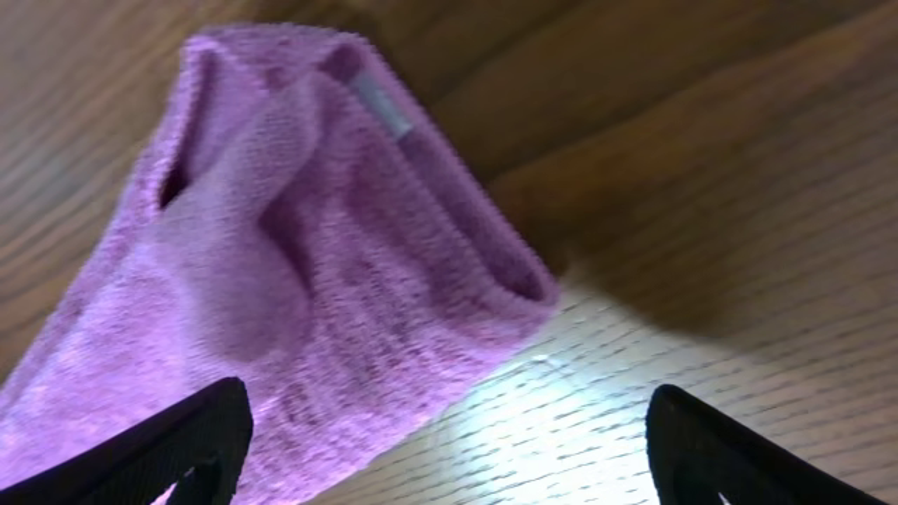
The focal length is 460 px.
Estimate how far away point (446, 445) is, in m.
0.137
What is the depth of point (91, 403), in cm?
14.4
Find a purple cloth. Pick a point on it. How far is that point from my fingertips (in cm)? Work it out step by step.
Where the fingertips would meet: at (443, 417), depth ≈ 9.5 cm
Purple cloth: at (313, 267), depth ≈ 12.4 cm
Forward = object depth - fingertip depth = 12.4 - 9.5 = 2.9 cm
Right of the fingertips ≈ -3.5 cm
Down from the fingertips ≈ -3.0 cm
Distance = √(forward² + right² + down²) = √(2.9² + (-3.5)² + (-3.0)²) = 5.4 cm
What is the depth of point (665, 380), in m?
0.115
